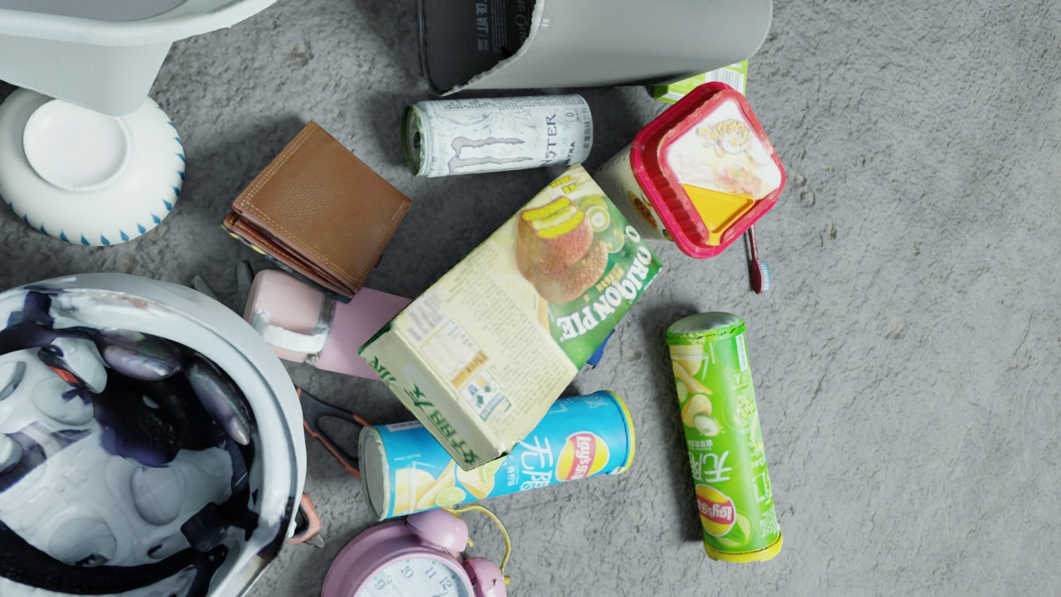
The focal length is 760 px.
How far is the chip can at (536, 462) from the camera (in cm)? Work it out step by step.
Opposite edges: (360, 476), (632, 423)
Real size across the line of sight ≈ 21.8 cm
Size in the image = √((632 - 360)² + (476 - 423)²) = 277 px
Depth = focal length · real size / size in the image = 760 · 21.8 / 277 = 59.8 cm
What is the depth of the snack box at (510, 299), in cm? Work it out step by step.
Opposite edges: (415, 418), (631, 225)
Real size across the line of sight ≈ 21.4 cm
Size in the image = √((631 - 415)² + (418 - 225)²) = 290 px
Depth = focal length · real size / size in the image = 760 · 21.4 / 290 = 56.1 cm
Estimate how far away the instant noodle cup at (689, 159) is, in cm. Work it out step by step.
Opposite edges: (632, 224), (757, 119)
Real size across the line of sight ≈ 13.7 cm
Size in the image = √((757 - 632)² + (224 - 119)²) = 163 px
Depth = focal length · real size / size in the image = 760 · 13.7 / 163 = 63.9 cm
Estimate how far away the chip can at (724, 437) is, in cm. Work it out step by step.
Opposite edges: (703, 312), (748, 562)
Real size across the line of sight ≈ 23.0 cm
Size in the image = √((748 - 703)² + (562 - 312)²) = 254 px
Depth = focal length · real size / size in the image = 760 · 23.0 / 254 = 68.8 cm
